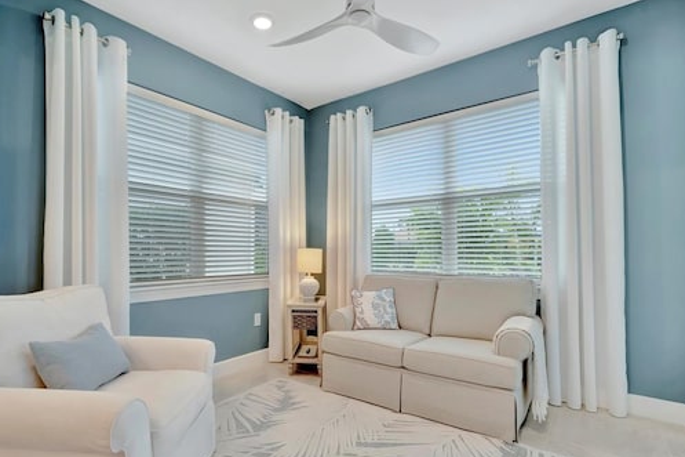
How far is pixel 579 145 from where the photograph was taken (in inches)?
110

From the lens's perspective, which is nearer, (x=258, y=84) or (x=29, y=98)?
(x=29, y=98)

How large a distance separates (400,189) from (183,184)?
6.59ft

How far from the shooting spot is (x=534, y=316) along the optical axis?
9.15 feet

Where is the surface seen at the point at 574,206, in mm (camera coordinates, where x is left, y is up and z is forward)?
(-1584, 143, 2789)

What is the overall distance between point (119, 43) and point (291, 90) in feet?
5.53

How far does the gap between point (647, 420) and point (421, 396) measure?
144 centimetres

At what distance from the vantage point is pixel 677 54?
2.66 metres

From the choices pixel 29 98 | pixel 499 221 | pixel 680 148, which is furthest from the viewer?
pixel 499 221

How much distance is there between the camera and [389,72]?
3562 mm

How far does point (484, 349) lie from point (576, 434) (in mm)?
681

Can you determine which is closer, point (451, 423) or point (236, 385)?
point (451, 423)

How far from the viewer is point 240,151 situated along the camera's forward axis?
356 centimetres

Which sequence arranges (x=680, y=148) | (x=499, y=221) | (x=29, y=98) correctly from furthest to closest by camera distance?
(x=499, y=221) → (x=680, y=148) → (x=29, y=98)

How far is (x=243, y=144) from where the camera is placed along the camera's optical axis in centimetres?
359

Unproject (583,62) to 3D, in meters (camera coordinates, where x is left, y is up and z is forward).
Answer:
(-1.63, 1.12, 2.82)

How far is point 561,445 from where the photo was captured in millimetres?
2200

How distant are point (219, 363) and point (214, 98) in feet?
7.64

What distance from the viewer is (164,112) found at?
115 inches

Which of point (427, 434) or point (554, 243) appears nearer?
point (427, 434)

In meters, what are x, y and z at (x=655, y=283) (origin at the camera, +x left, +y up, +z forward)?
(-2.01, -0.37, 2.64)

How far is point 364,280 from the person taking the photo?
352cm

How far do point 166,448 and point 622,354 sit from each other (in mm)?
2797
